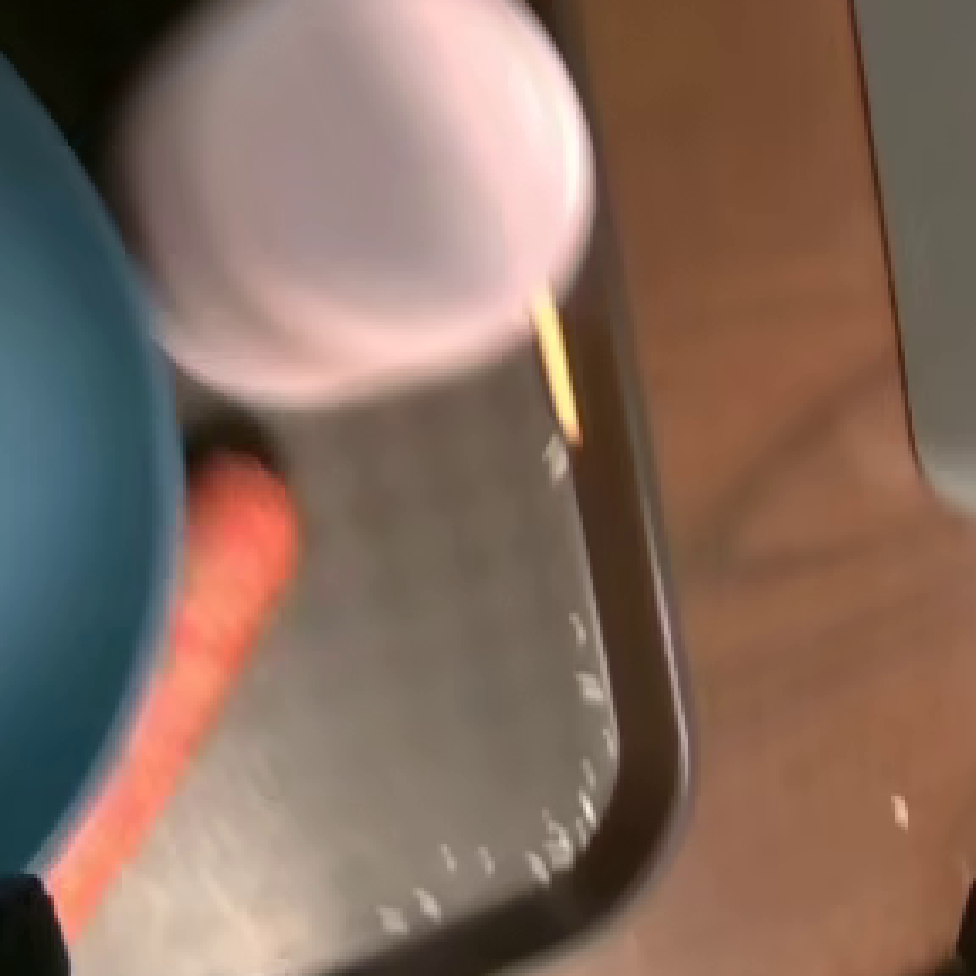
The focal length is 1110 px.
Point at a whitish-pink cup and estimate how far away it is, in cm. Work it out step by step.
Position in the image: (360, 164)
Edge pixels: (138, 227), (572, 93)
Apparent size = sqrt((572 - 138)^2 + (227 - 93)^2) = 454 px
Actual size ≈ 6.5 cm
Depth = focal length * actual size / apparent size = 1110 * 6.5 / 454 = 15.9 cm
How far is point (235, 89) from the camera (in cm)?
14.1
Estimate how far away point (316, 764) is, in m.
0.248
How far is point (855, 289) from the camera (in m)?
0.282
